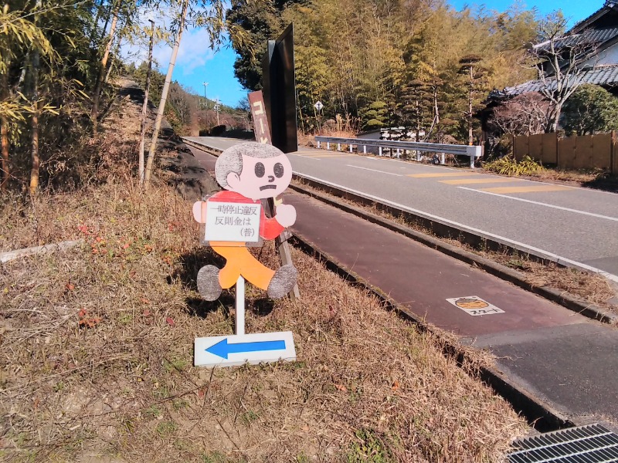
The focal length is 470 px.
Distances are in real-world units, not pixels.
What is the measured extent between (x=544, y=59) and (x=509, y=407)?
17374 mm

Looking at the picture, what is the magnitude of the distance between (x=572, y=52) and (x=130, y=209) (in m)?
15.2

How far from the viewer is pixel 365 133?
2794cm

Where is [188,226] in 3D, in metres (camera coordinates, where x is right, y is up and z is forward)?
(-1.37, 0.06, 5.38)

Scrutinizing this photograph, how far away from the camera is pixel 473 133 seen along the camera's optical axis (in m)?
22.2

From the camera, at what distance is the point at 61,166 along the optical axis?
19.6ft

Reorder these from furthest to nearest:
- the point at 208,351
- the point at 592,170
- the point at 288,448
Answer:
1. the point at 592,170
2. the point at 208,351
3. the point at 288,448

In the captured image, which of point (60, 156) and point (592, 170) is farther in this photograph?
point (592, 170)

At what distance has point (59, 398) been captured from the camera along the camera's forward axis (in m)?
2.87

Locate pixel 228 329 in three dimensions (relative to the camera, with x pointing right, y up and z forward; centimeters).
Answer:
(-65, -78, 378)

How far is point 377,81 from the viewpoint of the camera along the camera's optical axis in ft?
94.0

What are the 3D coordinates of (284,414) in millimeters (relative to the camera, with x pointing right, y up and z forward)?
(-146, -1101, 2828)

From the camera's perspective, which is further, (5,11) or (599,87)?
(599,87)

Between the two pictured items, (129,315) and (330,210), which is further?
(330,210)

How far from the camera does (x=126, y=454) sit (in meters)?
2.51

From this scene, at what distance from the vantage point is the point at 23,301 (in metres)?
3.51

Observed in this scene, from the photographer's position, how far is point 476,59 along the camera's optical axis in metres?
20.4

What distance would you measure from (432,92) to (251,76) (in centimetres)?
1850

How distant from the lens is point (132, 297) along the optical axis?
3777mm

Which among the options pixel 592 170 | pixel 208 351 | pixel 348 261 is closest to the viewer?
pixel 208 351

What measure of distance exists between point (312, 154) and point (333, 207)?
12.9 meters

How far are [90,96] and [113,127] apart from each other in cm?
124

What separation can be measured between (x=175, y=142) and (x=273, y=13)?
93.2 ft
